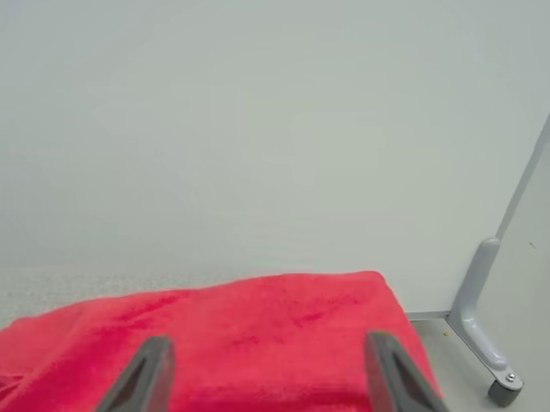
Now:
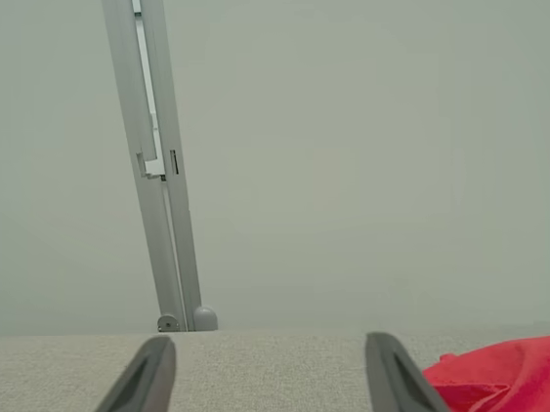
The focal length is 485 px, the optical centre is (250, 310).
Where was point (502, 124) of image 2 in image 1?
[228, 29]
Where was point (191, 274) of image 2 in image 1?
out of view
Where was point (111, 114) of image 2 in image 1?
out of view
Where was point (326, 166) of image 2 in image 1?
[15, 54]
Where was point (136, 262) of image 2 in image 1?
out of view
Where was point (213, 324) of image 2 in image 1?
out of view
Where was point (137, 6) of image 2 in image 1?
out of view
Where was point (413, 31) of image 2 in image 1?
out of view
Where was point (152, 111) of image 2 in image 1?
out of view
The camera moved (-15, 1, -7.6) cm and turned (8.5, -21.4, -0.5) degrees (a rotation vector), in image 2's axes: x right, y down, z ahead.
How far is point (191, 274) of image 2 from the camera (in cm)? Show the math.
Same point in image 1: out of view, so can't triangulate
Estimated depth ≈ 79.6 cm
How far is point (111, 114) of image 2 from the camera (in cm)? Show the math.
Same point in image 1: out of view, so can't triangulate
Estimated depth ≈ 68.1 cm
